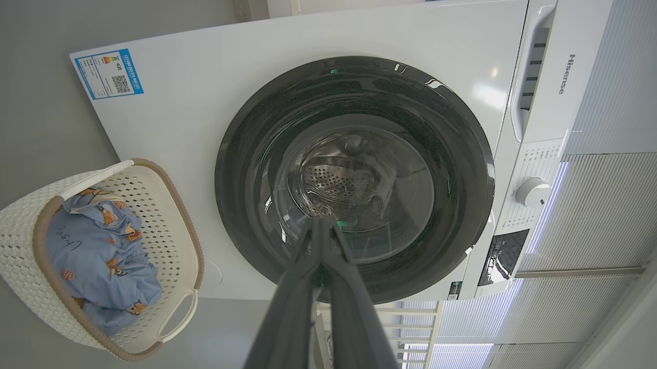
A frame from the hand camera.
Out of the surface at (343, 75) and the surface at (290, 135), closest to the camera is the surface at (343, 75).
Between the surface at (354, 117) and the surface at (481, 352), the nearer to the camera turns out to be the surface at (354, 117).
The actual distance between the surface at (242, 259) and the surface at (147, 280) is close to 7.1 inches.
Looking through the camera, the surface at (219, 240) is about 20.9 inches away.
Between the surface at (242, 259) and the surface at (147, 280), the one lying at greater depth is the surface at (242, 259).
